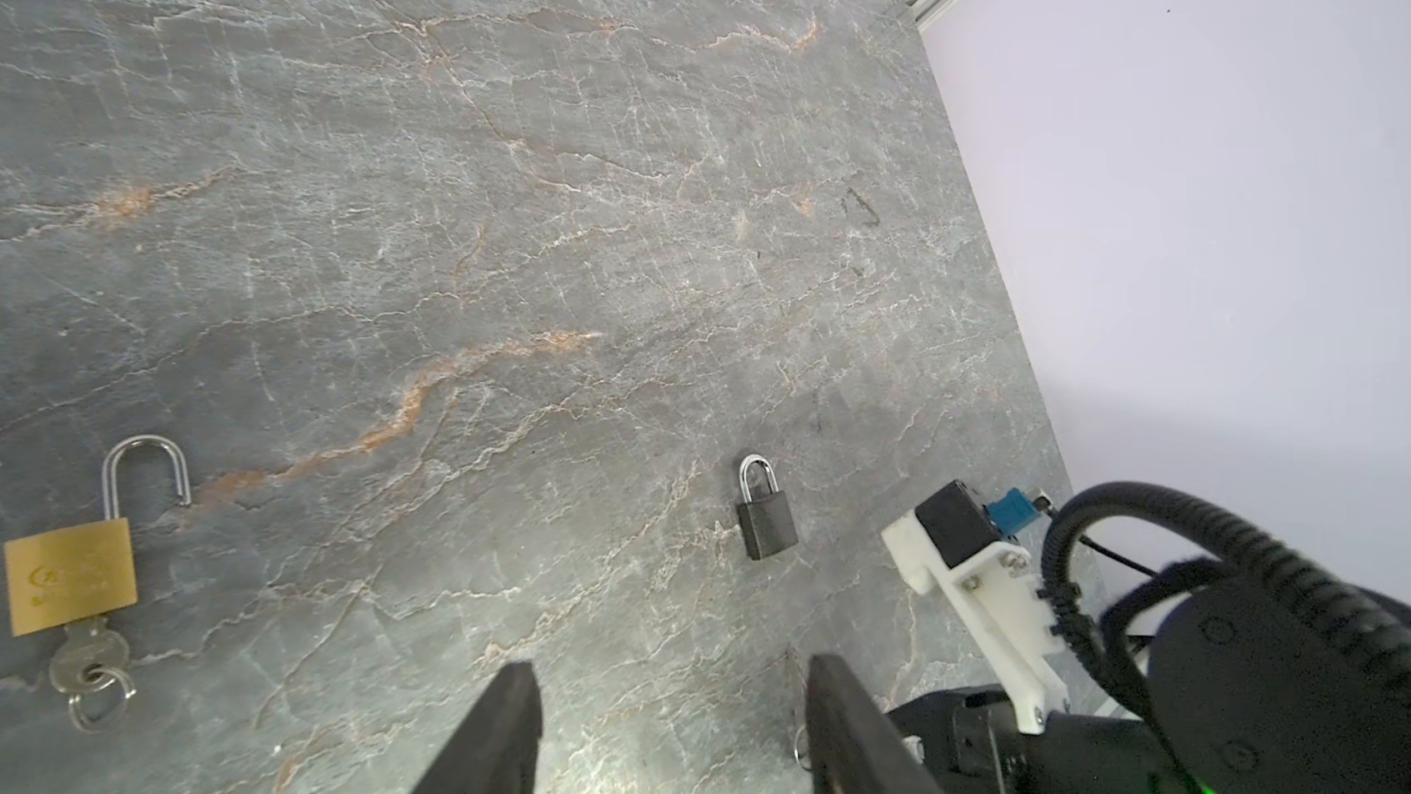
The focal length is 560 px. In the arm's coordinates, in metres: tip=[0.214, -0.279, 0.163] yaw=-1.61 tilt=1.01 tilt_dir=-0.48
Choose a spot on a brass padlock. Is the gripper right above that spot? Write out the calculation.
Brass padlock: at (71, 575)
Spot straight below the gripper: (427, 664)
Offset right in the image ~ -0.101 m
Offset up in the image ~ 0.024 m
Image right, in the arm's axes = (cos(yaw), sin(yaw)) = (cos(-1.61), sin(-1.61)) = (-0.039, -0.999)
Image up, in the arm's axes = (-sin(yaw), cos(yaw)) = (0.999, -0.039)
Move = offset right * image right + offset up * image up = -0.101 * (-0.039, -0.999) + 0.024 * (0.999, -0.039) = (0.028, 0.100) m
New position = tip + move = (0.214, -0.279) + (0.028, 0.100) = (0.242, -0.179) m
Length of the move = sqrt(0.028**2 + 0.100**2) = 0.104 m
Lined up (within 0.02 m)? 0.104 >= 0.02, so no
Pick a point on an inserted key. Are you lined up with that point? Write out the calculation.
Inserted key: at (87, 659)
Spot straight below the gripper: (427, 664)
Offset right in the image ~ -0.093 m
Offset up in the image ~ 0.004 m
Image right, in the arm's axes = (cos(yaw), sin(yaw)) = (cos(-1.61), sin(-1.61)) = (-0.039, -0.999)
Image up, in the arm's axes = (-sin(yaw), cos(yaw)) = (0.999, -0.039)
Move = offset right * image right + offset up * image up = -0.093 * (-0.039, -0.999) + 0.004 * (0.999, -0.039) = (0.008, 0.093) m
New position = tip + move = (0.214, -0.279) + (0.008, 0.093) = (0.222, -0.186) m
Length of the move = sqrt(0.008**2 + 0.093**2) = 0.093 m
Lined up (within 0.02 m)? 0.093 >= 0.02, so no
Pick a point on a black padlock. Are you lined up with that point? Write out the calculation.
Black padlock: at (763, 517)
Spot straight below the gripper: (427, 664)
Offset right in the image ~ 0.161 m
Offset up in the image ~ 0.063 m
Image right, in the arm's axes = (cos(yaw), sin(yaw)) = (cos(-1.61), sin(-1.61)) = (-0.039, -0.999)
Image up, in the arm's axes = (-sin(yaw), cos(yaw)) = (0.999, -0.039)
Move = offset right * image right + offset up * image up = 0.161 * (-0.039, -0.999) + 0.063 * (0.999, -0.039) = (0.057, -0.163) m
New position = tip + move = (0.214, -0.279) + (0.057, -0.163) = (0.271, -0.442) m
Length of the move = sqrt(0.057**2 + (-0.163)**2) = 0.173 m
Lined up (within 0.02 m)? 0.173 >= 0.02, so no
